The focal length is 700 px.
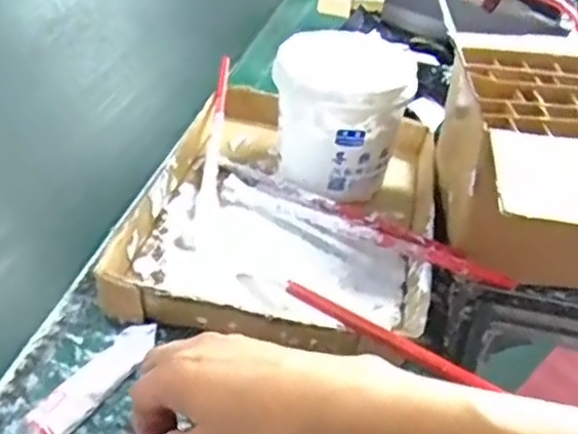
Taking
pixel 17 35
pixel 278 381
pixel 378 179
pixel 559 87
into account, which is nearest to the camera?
pixel 278 381

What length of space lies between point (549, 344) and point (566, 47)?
0.932 feet

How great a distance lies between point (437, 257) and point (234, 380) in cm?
24.1

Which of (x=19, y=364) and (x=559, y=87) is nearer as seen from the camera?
(x=19, y=364)

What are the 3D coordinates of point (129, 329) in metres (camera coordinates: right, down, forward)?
(-0.112, 0.079, 0.505)

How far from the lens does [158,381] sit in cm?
37.1

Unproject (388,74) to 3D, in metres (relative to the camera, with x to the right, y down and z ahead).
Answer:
(0.088, -0.125, 0.612)

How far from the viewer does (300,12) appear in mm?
1061

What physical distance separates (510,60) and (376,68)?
11.9cm

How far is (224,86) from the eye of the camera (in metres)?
0.725

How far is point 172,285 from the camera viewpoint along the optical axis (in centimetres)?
55.0

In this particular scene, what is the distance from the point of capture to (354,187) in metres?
0.642

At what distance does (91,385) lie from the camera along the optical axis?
0.449 m

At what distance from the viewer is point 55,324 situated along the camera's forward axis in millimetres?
522

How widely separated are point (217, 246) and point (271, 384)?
0.809ft

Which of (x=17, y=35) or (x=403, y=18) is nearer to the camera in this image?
(x=403, y=18)

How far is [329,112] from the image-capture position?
23.46 inches

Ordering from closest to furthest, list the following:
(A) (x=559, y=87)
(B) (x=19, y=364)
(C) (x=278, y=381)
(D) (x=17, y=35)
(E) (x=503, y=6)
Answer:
(C) (x=278, y=381)
(B) (x=19, y=364)
(A) (x=559, y=87)
(E) (x=503, y=6)
(D) (x=17, y=35)

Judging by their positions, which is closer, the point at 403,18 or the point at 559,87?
the point at 559,87

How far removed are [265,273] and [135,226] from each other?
0.363ft

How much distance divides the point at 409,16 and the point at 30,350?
609 mm

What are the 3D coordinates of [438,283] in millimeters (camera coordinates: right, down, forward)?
(122, 55, 574)

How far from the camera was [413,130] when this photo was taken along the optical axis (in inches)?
28.97
